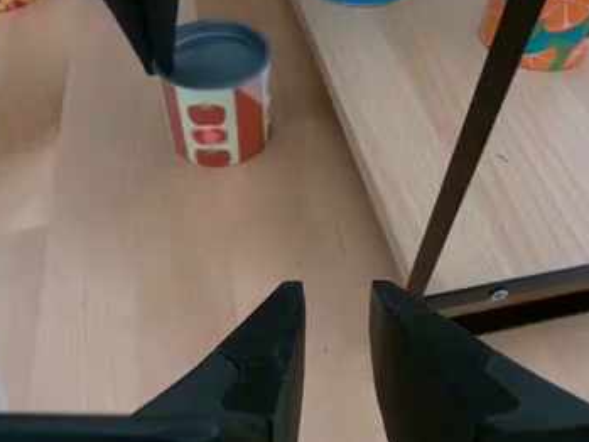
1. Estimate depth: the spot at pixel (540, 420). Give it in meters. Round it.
0.06 meters.
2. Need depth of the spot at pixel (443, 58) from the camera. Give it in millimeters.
312 millimeters.
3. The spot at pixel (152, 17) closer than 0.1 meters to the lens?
No.
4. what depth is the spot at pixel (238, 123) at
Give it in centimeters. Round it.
30 centimeters.
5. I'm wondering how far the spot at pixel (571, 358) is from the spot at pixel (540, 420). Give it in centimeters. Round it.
22 centimeters.
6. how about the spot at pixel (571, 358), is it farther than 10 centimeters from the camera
Yes.
